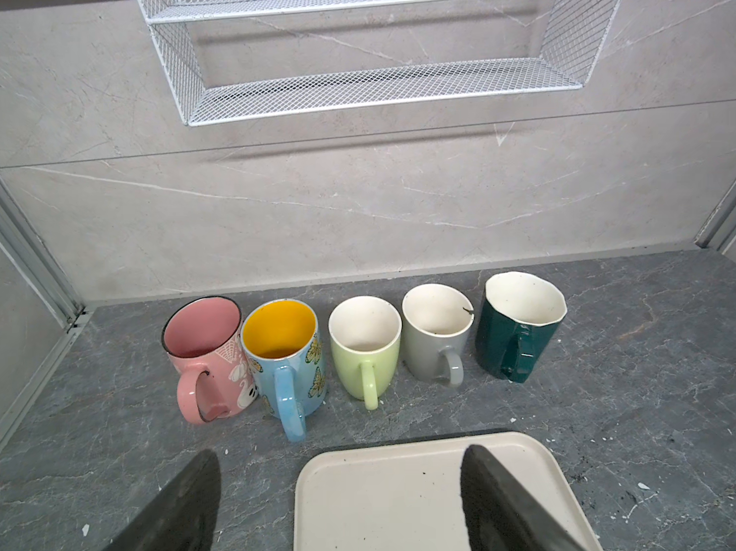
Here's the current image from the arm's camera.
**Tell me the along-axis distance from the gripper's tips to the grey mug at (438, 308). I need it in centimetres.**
about 29.7 cm

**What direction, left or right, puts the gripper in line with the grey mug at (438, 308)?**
right

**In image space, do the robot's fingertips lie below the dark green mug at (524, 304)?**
yes

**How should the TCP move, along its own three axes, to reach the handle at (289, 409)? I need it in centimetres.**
left 4.6 cm, then down 15.6 cm, then forward 17.1 cm

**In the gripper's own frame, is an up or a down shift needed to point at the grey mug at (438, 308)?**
down

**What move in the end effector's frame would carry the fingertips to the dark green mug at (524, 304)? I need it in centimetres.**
right 23.0 cm, then down 11.9 cm, then forward 29.1 cm

